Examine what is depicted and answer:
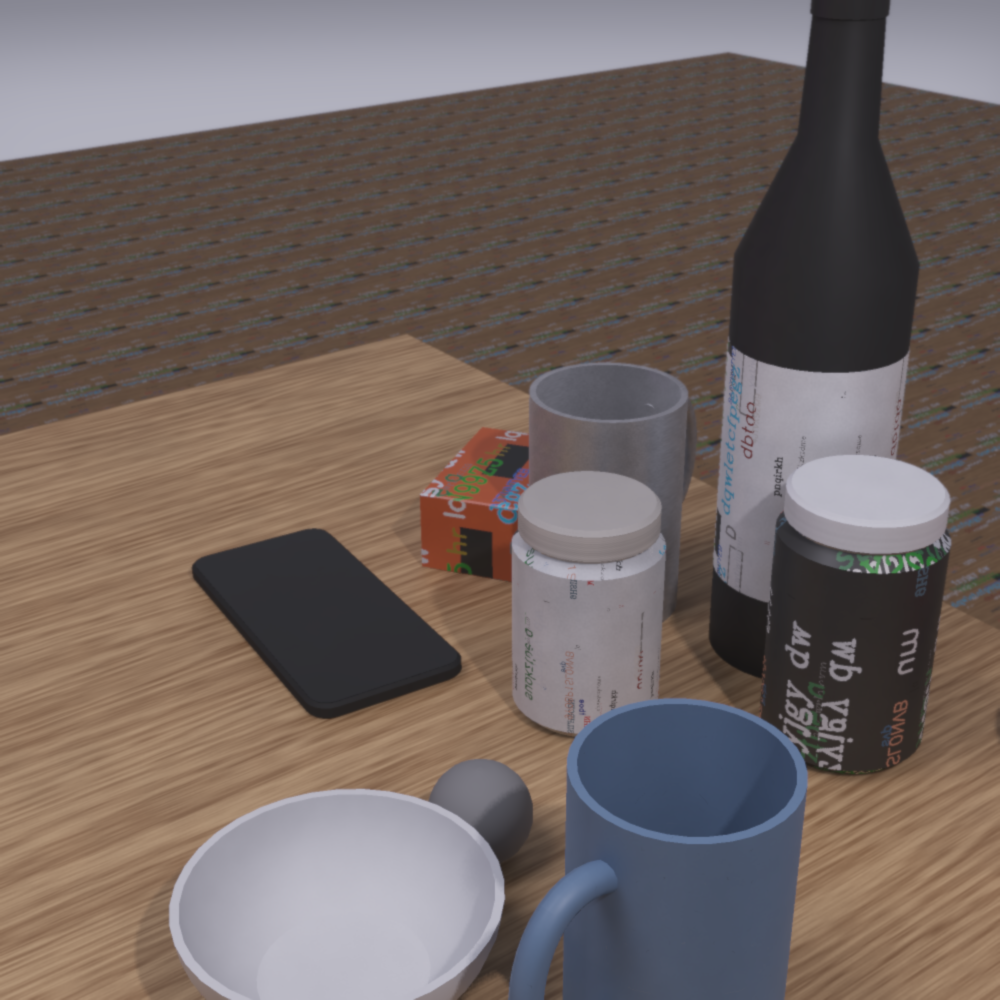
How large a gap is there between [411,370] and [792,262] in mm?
461

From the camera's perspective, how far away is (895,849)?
563 mm

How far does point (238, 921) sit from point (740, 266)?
1.057ft

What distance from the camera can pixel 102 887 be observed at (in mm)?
546

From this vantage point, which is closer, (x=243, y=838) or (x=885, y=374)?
(x=243, y=838)

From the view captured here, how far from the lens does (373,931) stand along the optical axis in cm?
51.9

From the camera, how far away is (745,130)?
17.094 feet

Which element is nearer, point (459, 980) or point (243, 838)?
point (459, 980)

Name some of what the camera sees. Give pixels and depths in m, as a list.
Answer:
- bowl [338,902]: 0.529 m
- phone [325,622]: 0.699 m

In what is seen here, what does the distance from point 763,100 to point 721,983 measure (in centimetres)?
558.5

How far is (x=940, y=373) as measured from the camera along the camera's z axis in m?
3.129

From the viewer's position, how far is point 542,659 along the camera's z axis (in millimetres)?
612

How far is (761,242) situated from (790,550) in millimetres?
126

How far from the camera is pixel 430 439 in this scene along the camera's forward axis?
90.8 centimetres

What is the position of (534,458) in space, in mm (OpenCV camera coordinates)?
(16, -19, 687)

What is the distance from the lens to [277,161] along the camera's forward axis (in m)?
4.840

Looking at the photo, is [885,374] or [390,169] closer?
[885,374]

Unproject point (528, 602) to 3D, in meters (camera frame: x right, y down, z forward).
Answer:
(0.012, 0.042, 0.607)
